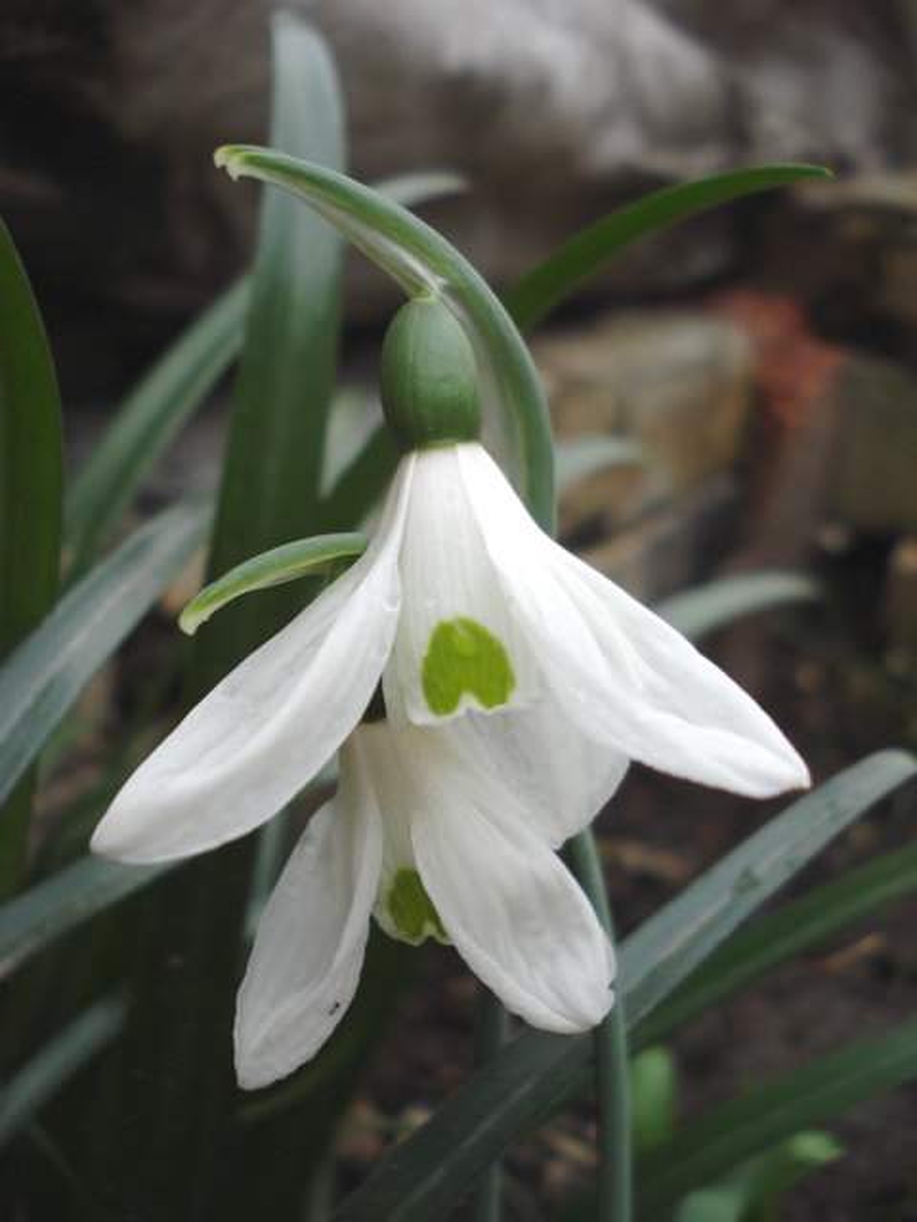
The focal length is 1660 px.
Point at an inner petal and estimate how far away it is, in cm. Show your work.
Location: (453, 608)
Endpoints: (428, 451), (470, 707)
Apparent size = sqrt((470 - 428)^2 + (707 - 451)^2) = 259 px
True size ≈ 1.3 cm
Depth = focal length * true size / apparent size = 1660 * 1.3 / 259 = 8.3 cm
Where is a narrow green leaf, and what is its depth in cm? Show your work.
Location: (277, 365)
Endpoints: (197, 697), (318, 39)
Apparent size = sqrt((318 - 197)^2 + (697 - 39)^2) = 669 px
True size ≈ 5.2 cm
Depth = focal length * true size / apparent size = 1660 * 5.2 / 669 = 12.9 cm
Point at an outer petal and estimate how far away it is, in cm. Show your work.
Location: (268, 716)
Endpoints: (138, 862), (409, 457)
Apparent size = sqrt((409 - 138)^2 + (862 - 457)^2) = 487 px
True size ≈ 2.2 cm
Depth = focal length * true size / apparent size = 1660 * 2.2 / 487 = 7.5 cm
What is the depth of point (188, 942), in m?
0.12
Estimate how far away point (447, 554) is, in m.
0.08
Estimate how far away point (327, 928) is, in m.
0.08
